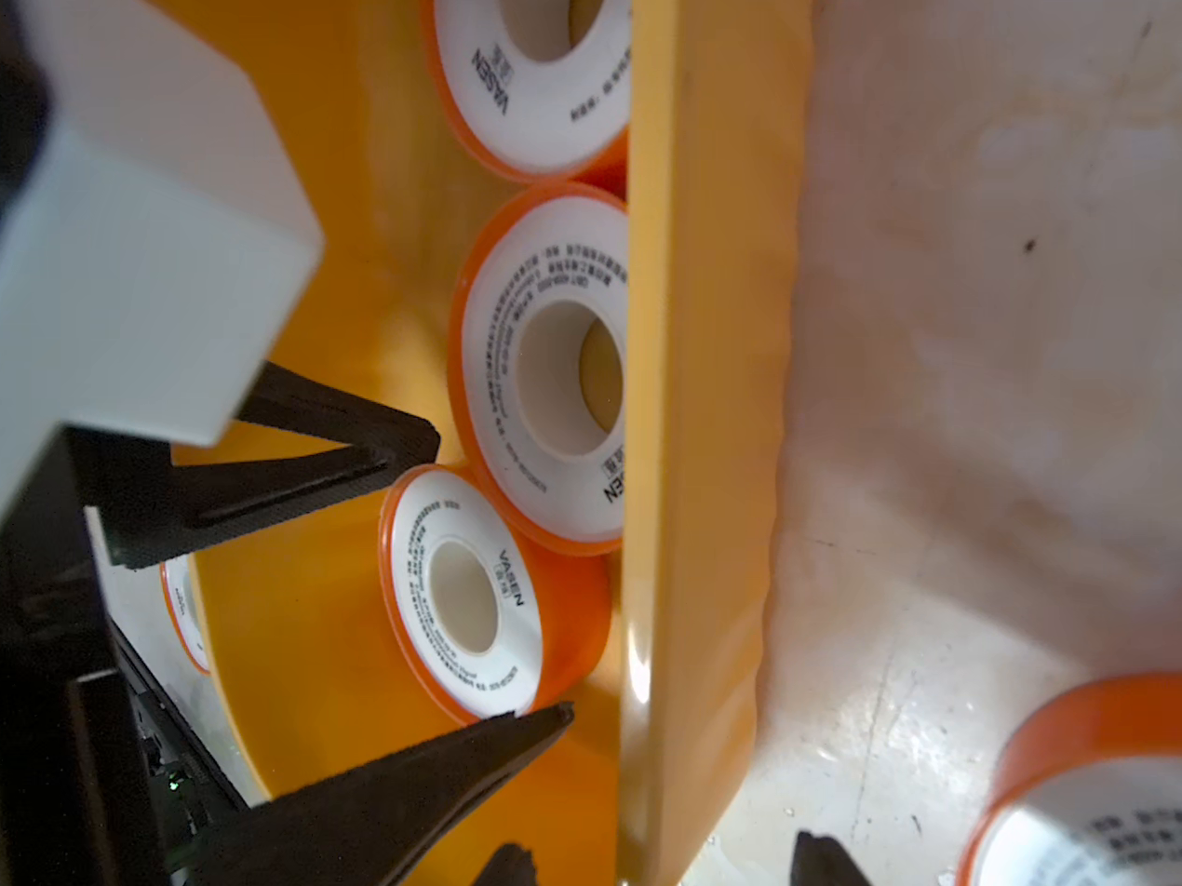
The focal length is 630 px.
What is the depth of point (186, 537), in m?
0.153
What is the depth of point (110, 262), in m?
0.057
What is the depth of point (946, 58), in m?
0.105
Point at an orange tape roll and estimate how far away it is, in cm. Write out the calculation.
Position in the image: (496, 607)
Opposite edges: (380, 542), (585, 676)
Apparent size = sqrt((585 - 380)^2 + (676 - 542)^2) = 245 px
Real size: about 7.0 cm
Depth = focal length * real size / apparent size = 630 * 7.0 / 245 = 18.0 cm
